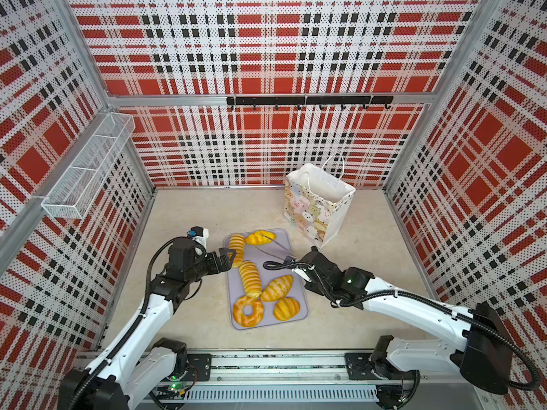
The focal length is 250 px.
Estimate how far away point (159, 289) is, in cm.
57.3
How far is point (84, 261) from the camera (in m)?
0.812
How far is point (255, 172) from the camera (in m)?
1.242
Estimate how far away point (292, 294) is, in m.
0.887
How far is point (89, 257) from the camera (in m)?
0.830
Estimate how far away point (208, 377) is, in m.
0.732
